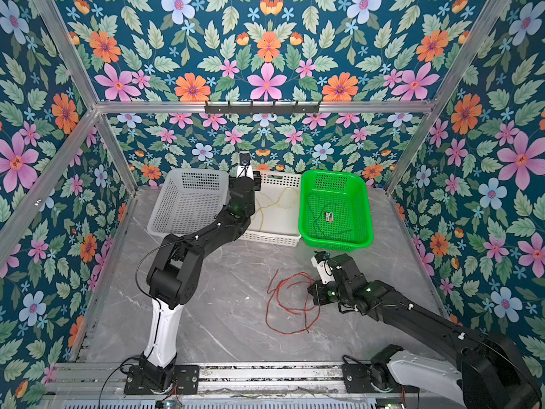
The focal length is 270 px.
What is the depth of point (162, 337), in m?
0.601
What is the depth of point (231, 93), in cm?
92.1
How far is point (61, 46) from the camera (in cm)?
78.3
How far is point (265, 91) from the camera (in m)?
0.919
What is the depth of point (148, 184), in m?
1.251
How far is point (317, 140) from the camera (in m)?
1.074
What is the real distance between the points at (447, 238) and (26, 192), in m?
1.273
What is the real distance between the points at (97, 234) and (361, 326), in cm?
97.3
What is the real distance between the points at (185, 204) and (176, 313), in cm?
63.8
